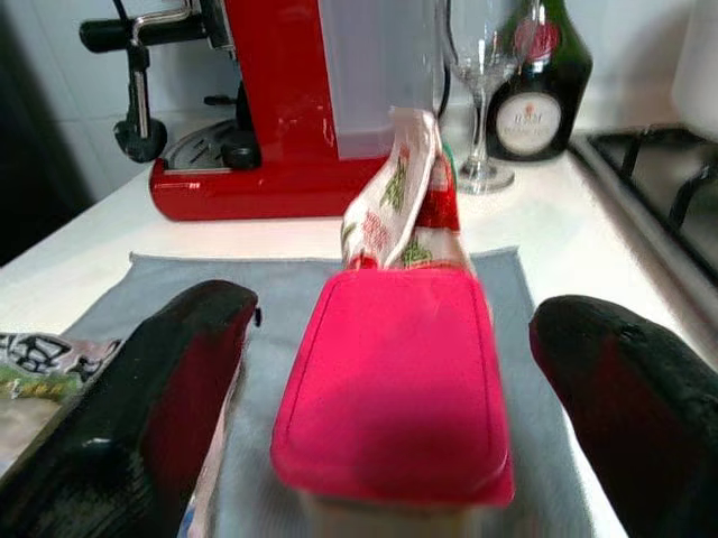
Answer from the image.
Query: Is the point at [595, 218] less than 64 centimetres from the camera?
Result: Yes.
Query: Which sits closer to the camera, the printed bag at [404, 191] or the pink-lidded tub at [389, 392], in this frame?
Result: The pink-lidded tub.
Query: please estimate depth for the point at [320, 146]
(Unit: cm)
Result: Approximately 35.6 centimetres.
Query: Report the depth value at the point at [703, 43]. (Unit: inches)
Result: Approximately 12.4 inches.
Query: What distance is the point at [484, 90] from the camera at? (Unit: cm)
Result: Approximately 37.8 centimetres.
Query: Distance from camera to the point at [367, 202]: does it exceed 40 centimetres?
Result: No.
